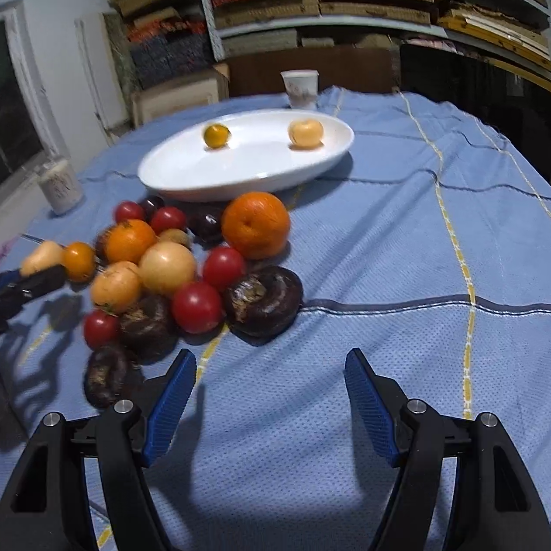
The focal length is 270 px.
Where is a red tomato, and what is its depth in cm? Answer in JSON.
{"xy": [225, 265], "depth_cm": 16.5}
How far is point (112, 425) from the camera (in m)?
0.060
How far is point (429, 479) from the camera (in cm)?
4.3
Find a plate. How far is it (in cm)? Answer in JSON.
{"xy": [259, 158], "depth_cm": 30.1}
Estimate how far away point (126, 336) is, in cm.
14.4
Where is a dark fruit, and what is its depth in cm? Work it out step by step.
Position in the image: (264, 302)
Edge pixels: (227, 318), (302, 288)
Size in pixels = sqrt((302 - 227)^2 + (318 - 288)^2) = 81 px
Actual size ≈ 4.6 cm
Distance = focal length * actual size / size in pixels = 270 * 4.6 / 81 = 15.3 cm
